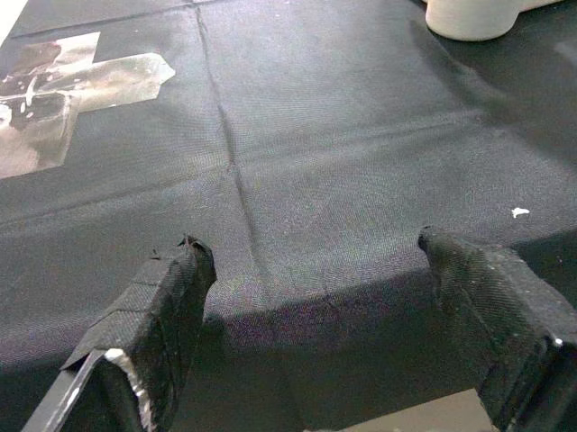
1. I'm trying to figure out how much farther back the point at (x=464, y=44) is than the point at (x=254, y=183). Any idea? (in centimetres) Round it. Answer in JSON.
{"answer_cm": 6}
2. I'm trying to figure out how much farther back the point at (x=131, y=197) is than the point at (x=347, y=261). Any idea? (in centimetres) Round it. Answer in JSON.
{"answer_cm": 3}
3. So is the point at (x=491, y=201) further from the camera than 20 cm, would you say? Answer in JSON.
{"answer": false}
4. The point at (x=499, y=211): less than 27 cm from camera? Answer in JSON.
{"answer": true}
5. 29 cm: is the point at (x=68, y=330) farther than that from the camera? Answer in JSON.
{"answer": false}
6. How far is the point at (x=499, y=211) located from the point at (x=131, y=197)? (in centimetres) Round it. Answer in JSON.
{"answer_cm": 16}
